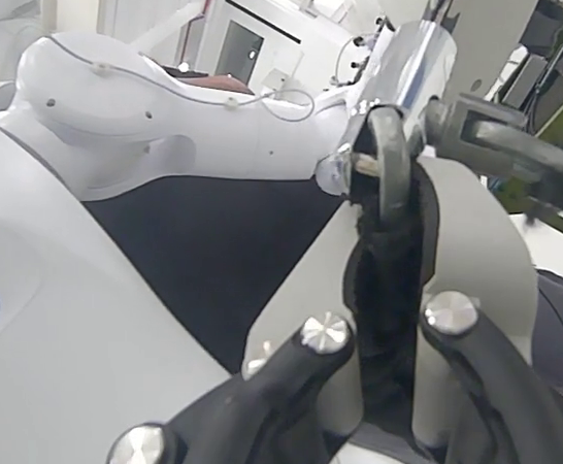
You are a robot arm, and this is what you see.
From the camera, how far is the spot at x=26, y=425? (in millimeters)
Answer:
276 mm.
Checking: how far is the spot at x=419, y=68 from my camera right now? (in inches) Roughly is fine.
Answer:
5 in.
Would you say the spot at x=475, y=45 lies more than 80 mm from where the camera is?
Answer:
Yes.
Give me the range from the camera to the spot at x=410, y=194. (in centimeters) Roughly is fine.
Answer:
11 cm.
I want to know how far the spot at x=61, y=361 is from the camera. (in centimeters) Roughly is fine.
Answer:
29 cm.
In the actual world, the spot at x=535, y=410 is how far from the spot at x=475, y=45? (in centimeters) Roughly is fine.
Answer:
12 cm.
